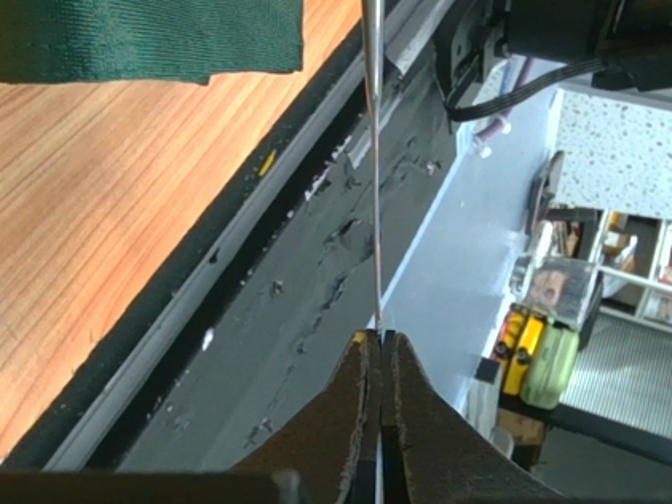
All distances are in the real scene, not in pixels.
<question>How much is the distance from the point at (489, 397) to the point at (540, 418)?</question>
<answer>354.0cm.</answer>
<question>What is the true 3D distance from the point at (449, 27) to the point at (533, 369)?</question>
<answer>389.2cm.</answer>
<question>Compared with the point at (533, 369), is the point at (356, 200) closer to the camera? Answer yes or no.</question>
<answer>Yes.</answer>
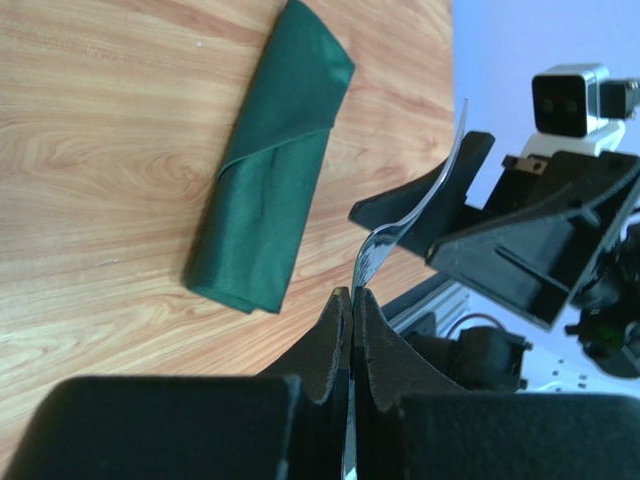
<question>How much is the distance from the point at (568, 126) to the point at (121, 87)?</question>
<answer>27.0cm.</answer>
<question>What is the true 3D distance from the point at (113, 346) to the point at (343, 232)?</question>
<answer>25.3cm.</answer>
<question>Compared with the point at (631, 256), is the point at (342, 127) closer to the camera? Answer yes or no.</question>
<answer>No.</answer>
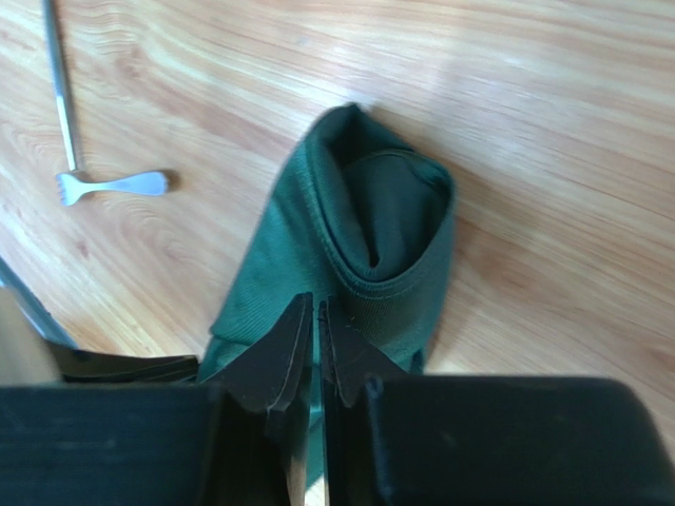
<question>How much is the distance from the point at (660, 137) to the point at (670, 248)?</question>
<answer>3.0cm.</answer>
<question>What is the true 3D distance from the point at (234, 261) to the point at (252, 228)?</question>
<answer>2.6cm.</answer>
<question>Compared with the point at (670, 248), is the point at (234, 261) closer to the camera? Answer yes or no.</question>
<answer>No.</answer>
